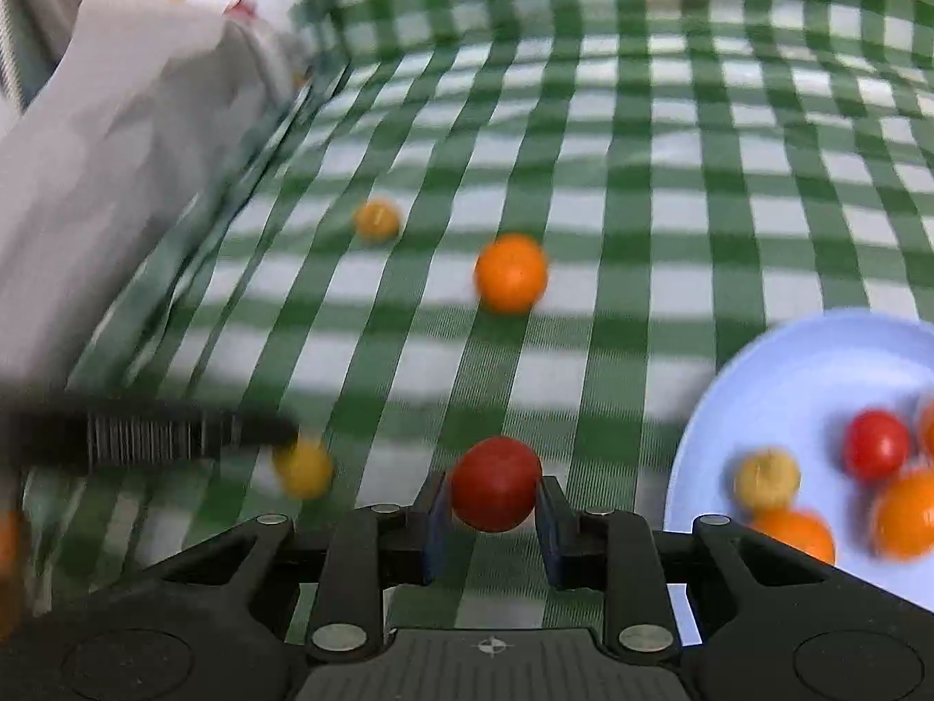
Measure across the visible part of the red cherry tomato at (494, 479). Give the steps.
True size ≈ 2.7 cm
Endpoints: (481, 531), (506, 437)
Apparent size = √((506 - 481)² + (531 - 437)²) = 97 px
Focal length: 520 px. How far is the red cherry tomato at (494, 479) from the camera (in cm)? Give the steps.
Distance from the camera = focal length × true size / apparent size = 520 × 2.7 / 97 = 14.5 cm
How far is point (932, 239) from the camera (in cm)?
22.6
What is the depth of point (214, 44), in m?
0.324
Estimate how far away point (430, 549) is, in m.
0.097
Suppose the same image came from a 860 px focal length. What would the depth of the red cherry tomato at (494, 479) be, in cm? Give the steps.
Distance from the camera = focal length × true size / apparent size = 860 × 2.7 / 97 = 23.9 cm
